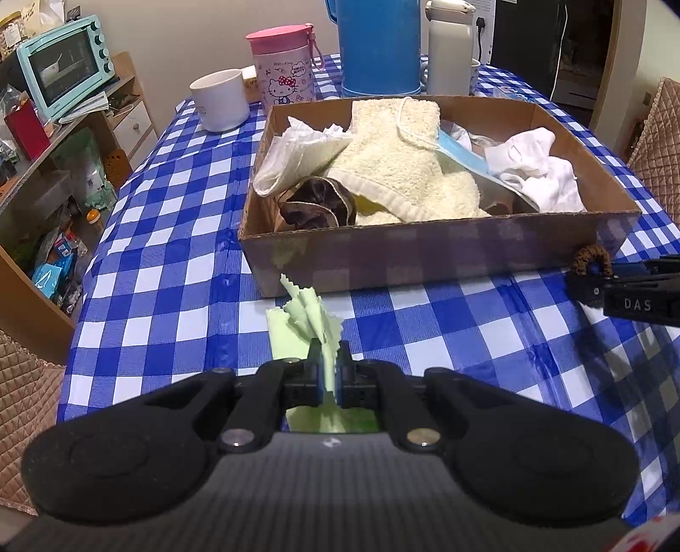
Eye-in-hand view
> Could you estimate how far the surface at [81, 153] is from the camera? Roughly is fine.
~732 mm
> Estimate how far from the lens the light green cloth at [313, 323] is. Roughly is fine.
~156 mm
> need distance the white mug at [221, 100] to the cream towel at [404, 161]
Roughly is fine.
~306 mm
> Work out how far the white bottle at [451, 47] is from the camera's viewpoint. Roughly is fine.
~340 mm
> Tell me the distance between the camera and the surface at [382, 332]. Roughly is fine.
~209 mm
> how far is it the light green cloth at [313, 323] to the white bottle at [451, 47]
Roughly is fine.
~423 mm
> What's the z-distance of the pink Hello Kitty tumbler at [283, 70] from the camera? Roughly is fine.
~377 mm
